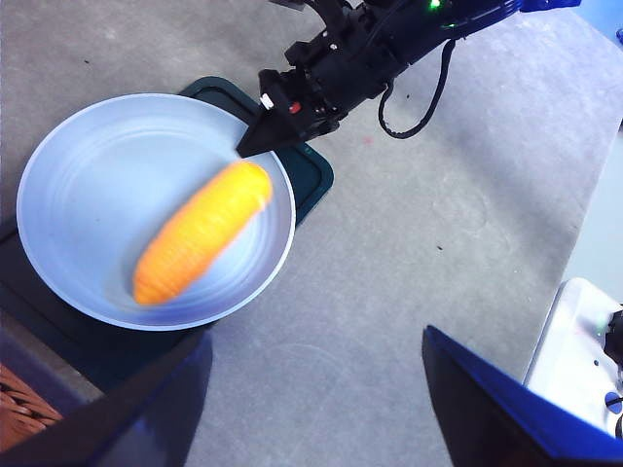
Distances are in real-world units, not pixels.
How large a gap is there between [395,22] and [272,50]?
0.217 m

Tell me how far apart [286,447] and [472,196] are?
316 mm

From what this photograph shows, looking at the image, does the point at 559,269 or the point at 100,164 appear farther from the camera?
the point at 559,269

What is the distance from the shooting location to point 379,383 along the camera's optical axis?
0.367m

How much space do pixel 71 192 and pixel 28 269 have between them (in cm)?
6.5

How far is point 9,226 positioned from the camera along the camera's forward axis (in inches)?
12.91

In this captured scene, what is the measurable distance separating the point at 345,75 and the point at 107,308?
0.239m

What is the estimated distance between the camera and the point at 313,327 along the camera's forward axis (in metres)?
0.370

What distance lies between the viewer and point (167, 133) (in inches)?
15.19

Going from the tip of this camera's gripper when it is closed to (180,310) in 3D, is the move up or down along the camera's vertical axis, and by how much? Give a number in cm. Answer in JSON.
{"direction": "down", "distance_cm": 2.7}

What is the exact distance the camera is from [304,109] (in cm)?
34.6

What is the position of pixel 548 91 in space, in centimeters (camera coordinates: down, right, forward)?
(-19.1, 30.7, 59.5)

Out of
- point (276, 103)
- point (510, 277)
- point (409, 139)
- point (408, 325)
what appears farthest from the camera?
point (409, 139)

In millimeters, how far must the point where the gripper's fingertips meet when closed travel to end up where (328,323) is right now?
256

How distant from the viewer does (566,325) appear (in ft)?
1.466

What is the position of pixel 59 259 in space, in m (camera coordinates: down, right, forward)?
(0.018, -0.184, 0.315)

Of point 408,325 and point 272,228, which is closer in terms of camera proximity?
point 272,228

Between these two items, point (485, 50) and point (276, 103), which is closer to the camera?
point (276, 103)

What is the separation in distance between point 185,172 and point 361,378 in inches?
9.04

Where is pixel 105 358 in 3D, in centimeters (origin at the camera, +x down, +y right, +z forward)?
(8.7, -14.9, 31.2)

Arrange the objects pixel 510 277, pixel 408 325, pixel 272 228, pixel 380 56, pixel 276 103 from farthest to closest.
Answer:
pixel 510 277 > pixel 408 325 > pixel 272 228 > pixel 276 103 > pixel 380 56

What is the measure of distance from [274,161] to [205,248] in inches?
3.91

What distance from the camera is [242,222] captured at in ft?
1.162

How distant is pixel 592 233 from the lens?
512 millimetres

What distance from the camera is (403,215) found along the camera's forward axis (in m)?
0.445

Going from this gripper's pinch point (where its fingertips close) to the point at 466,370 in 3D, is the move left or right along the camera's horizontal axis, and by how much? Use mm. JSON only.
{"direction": "right", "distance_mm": 30}

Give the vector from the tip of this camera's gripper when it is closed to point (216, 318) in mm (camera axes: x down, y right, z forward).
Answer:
(32, -76, 200)
